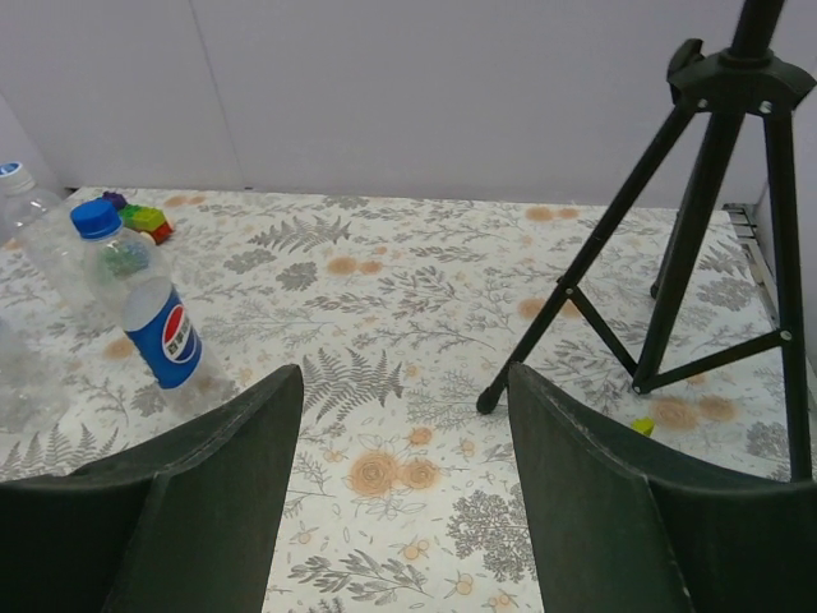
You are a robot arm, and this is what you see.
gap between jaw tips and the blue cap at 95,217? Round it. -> 32 centimetres.
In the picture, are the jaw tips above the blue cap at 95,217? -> No.
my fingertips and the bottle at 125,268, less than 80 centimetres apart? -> Yes.
